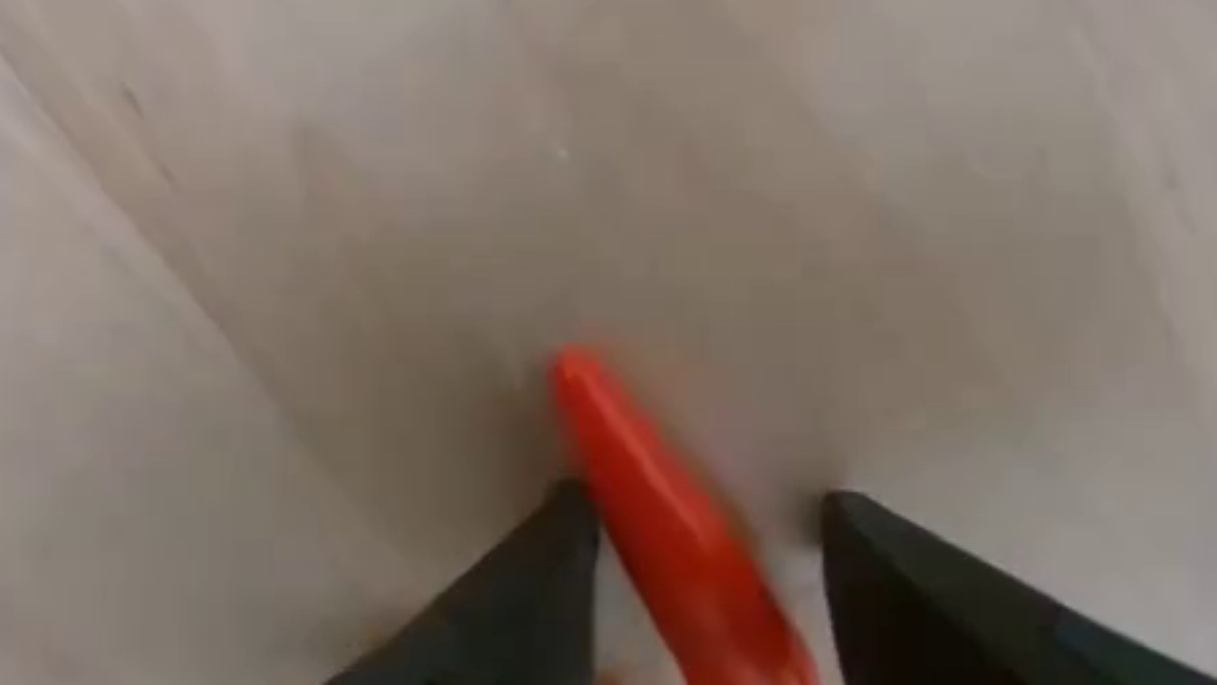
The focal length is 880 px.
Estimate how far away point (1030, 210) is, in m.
0.095
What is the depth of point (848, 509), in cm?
10.0
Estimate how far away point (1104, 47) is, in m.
0.089
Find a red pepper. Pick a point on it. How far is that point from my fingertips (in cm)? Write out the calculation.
Where the fingertips would meet: pixel (710, 530), depth ~ 10.9 cm
Red pepper: pixel (726, 631), depth ~ 10.2 cm
Ahead = object depth - fingertip depth = 10.2 - 10.9 = -0.7 cm
Right of the fingertips ~ 0.1 cm
Down from the fingertips ~ 1.1 cm
Total distance = sqrt(ahead**2 + right**2 + down**2) = sqrt((-0.7)**2 + 0.1**2 + 1.1**2) = 1.3 cm
